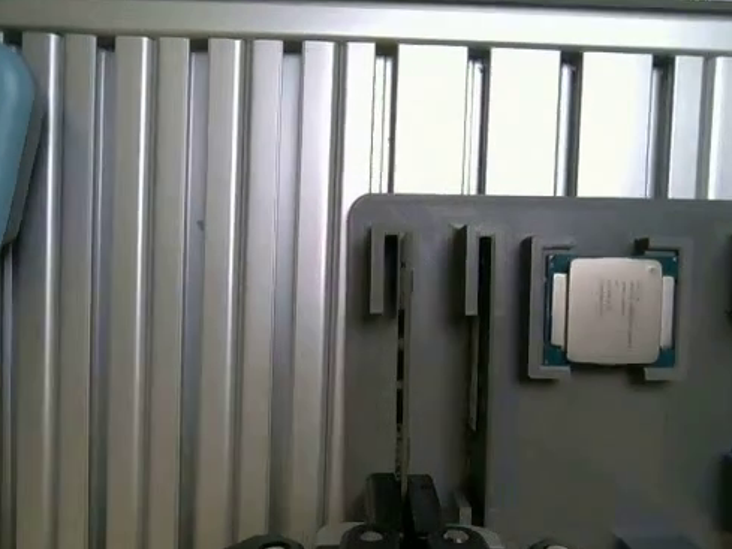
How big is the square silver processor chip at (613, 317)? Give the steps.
Physical span ≈ 4.2 cm
Endpoints: (612, 364), (616, 258)
Span in the image = √((616 - 612)² + (364 - 258)²) = 106 px
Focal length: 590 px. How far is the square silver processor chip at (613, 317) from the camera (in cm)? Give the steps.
Distance = focal length · physical span / span in the image = 590 · 4.2 / 106 = 23.4 cm
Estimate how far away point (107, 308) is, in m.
0.26
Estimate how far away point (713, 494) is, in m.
0.25
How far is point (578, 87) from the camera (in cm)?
25.4
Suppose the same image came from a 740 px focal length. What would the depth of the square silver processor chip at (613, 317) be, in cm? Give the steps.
Distance = focal length · physical span / span in the image = 740 · 4.2 / 106 = 29.3 cm
